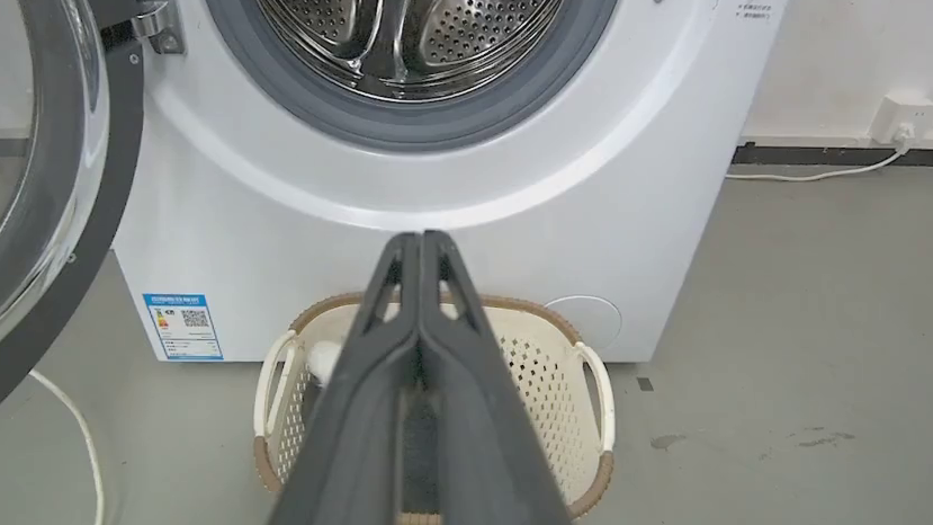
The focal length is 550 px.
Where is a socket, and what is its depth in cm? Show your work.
Pixel: (907, 107)
Edge pixels: (891, 144), (916, 90)
Span in the image = sqrt((916 - 891)^2 + (144 - 90)^2) = 60 px
Actual span: about 11.9 cm
Distance = focal length * actual span / span in the image = 550 * 11.9 / 60 = 109.1 cm
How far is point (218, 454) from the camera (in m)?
0.59
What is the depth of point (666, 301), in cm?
61.3
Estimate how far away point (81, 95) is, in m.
0.31
